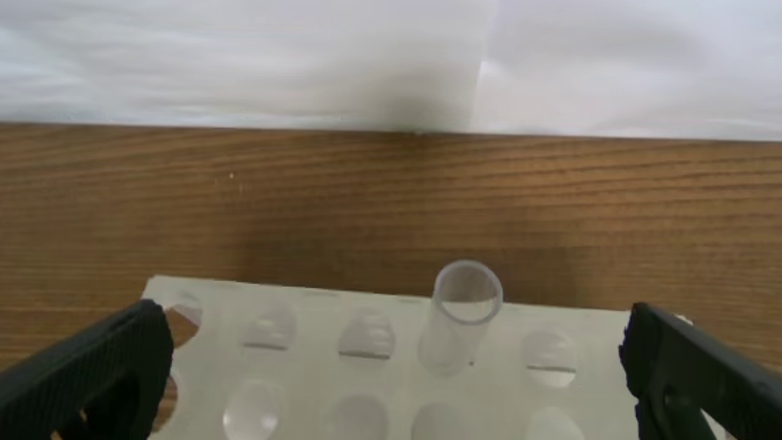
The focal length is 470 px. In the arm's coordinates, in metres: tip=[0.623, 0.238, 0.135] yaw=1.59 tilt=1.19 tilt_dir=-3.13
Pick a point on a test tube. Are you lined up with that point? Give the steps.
Test tube: pixel (446, 351)
Going straight down, the gripper lands at: (405, 378)
Offset right in the picture ≈ 0.012 m
Offset up in the picture ≈ 0.008 m
Picture right, in the arm's axes = (cos(yaw), sin(yaw)) = (cos(1.59), sin(1.59)) = (-0.019, 1.000)
Picture up, in the arm's axes = (-sin(yaw), cos(yaw)) = (-1.000, -0.019)
Move = offset right × picture right + offset up × picture up = 0.012 × (-0.019, 1.000) + 0.008 × (-1.000, -0.019) = (-0.008, 0.012) m
Target = tip + move = (0.623, 0.238) + (-0.008, 0.012) = (0.615, 0.250) m
Length of the move = √((-0.008)² + 0.012²) = 0.014 m
Lined up (within 0.02 m)? 0.014 < 0.02, so yes
